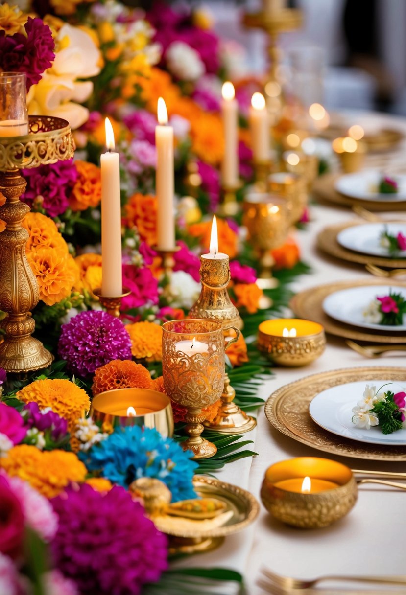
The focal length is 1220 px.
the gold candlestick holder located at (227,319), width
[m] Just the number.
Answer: 0.06
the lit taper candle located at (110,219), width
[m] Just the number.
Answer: 0.02
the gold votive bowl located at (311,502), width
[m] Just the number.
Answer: 0.10
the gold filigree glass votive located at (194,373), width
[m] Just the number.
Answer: 0.07
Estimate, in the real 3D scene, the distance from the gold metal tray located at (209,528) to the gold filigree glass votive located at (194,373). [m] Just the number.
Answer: 0.19
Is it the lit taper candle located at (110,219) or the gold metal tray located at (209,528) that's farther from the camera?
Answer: lit taper candle
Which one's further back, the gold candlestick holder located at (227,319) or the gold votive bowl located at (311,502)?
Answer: gold candlestick holder
